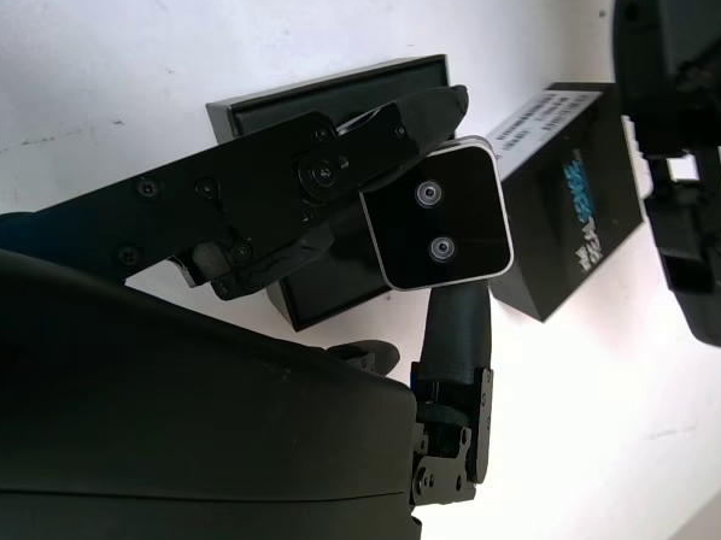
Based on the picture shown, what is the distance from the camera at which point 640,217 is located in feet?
0.878

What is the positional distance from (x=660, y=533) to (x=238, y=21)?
0.690 m

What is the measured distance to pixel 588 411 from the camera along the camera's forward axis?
1.254ft

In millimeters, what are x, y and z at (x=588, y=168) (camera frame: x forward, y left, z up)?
(234, -116, 52)

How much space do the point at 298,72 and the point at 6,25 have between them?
0.095 m

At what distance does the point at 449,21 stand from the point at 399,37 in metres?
0.028

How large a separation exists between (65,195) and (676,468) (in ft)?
2.042

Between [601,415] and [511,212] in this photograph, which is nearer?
[511,212]

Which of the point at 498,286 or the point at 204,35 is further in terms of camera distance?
the point at 498,286

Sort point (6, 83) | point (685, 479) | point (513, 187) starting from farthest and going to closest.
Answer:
1. point (685, 479)
2. point (513, 187)
3. point (6, 83)

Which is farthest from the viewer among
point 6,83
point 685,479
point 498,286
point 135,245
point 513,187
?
point 685,479

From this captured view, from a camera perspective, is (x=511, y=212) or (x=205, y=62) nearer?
(x=205, y=62)

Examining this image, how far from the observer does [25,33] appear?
0.499 ft

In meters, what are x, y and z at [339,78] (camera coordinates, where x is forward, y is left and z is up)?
(0.164, 0.007, 0.066)

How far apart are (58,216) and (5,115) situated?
0.123 meters

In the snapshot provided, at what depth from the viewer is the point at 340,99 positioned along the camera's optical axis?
16.5 cm

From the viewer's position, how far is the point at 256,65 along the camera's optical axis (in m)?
0.185

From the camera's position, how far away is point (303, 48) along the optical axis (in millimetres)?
191

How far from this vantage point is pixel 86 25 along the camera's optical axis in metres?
0.158

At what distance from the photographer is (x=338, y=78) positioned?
164mm

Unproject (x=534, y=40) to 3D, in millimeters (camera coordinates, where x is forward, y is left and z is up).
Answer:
(242, -91, 120)

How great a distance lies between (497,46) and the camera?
23.3 cm

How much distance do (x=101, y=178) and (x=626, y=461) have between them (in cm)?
49.6
